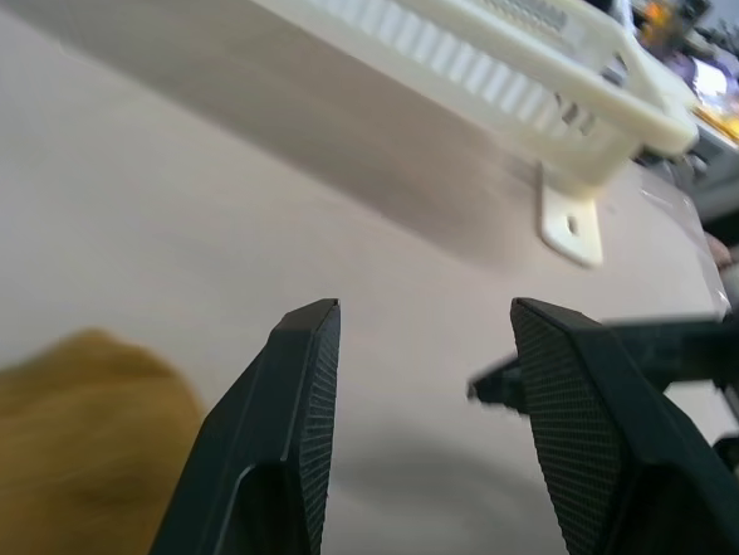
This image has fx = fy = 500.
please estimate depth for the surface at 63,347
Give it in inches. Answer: About 5.7 inches.
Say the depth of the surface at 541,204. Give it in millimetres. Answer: About 333 millimetres.
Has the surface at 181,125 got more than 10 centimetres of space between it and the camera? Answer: Yep.
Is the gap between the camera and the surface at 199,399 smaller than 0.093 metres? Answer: Nope.
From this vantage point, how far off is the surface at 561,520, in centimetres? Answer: About 7.5 centimetres.
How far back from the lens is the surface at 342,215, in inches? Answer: About 9.7 inches.
